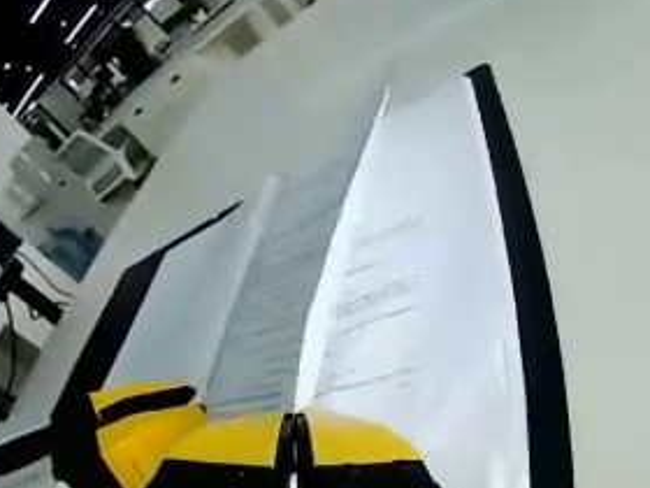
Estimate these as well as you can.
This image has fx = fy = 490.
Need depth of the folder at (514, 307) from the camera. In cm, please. approx. 18.8 centimetres
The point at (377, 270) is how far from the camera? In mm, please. approx. 258 millimetres
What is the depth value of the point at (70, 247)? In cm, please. approx. 357.9 centimetres
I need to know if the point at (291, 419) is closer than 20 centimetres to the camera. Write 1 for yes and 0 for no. 1
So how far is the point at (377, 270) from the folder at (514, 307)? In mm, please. approx. 86 millimetres
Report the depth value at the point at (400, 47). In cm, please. approx. 47.8 centimetres
